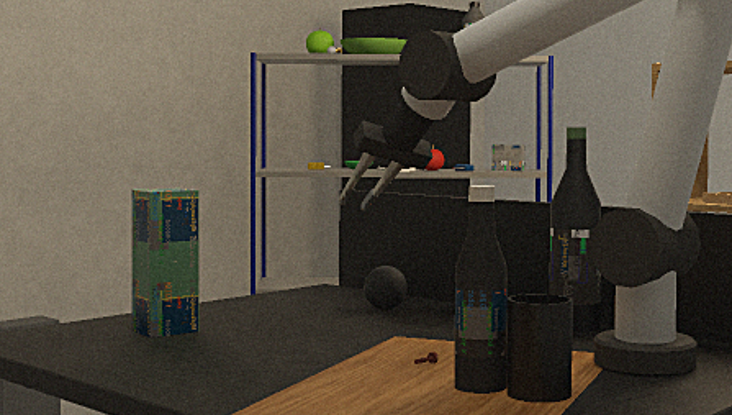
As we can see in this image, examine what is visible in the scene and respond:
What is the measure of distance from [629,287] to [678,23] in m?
0.327

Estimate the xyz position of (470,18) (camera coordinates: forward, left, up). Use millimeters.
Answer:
(2755, -282, 509)

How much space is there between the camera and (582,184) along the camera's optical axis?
1.505 m

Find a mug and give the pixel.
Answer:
(539, 348)

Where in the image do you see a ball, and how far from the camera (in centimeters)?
(385,287), 167.2 centimeters

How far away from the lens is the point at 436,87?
1410 mm

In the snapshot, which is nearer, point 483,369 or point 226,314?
point 483,369

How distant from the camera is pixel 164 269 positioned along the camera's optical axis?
4.914 ft

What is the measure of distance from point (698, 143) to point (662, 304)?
202 millimetres

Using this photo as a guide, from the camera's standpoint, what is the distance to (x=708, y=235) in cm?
148.1

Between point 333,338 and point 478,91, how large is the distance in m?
0.407

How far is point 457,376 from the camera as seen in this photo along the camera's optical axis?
118.1 cm

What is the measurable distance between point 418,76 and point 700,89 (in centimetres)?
40.5

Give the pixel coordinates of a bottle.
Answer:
(575,235)

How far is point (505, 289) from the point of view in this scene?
117.0cm

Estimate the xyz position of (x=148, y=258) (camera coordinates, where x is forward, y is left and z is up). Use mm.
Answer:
(1490, 306, -71)

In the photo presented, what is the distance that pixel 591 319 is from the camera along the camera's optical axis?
4.960 feet

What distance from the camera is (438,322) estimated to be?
159.4cm

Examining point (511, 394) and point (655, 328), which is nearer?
point (511, 394)

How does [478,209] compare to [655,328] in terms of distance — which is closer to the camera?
[478,209]
